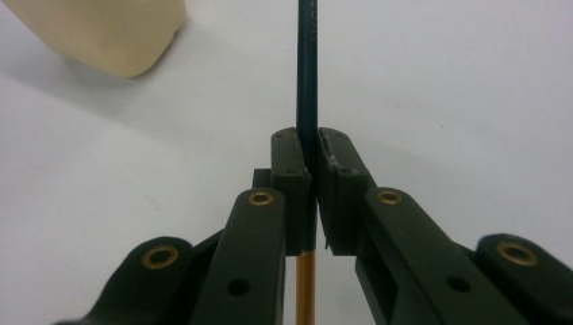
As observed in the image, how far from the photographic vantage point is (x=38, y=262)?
16.4 centimetres

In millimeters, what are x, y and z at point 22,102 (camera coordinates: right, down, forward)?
(-186, -42, 206)

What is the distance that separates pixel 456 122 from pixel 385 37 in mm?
88

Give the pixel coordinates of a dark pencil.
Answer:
(307, 75)

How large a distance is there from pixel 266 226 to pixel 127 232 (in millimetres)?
141

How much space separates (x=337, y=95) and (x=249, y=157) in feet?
0.256

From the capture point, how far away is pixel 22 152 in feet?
0.626

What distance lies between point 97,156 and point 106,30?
0.255ft

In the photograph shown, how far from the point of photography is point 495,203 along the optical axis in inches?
7.04

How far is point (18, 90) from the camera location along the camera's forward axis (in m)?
0.210

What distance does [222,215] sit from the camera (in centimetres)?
17.5

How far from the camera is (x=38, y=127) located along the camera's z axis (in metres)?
0.198

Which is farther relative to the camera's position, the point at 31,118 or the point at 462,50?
the point at 462,50

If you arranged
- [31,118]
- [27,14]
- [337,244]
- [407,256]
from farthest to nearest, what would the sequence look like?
1. [31,118]
2. [27,14]
3. [337,244]
4. [407,256]

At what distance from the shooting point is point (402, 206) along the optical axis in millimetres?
71

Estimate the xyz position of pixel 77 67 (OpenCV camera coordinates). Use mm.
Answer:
(-157, -72, 219)

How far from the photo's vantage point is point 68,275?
0.161 metres

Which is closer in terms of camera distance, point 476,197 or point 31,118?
point 476,197
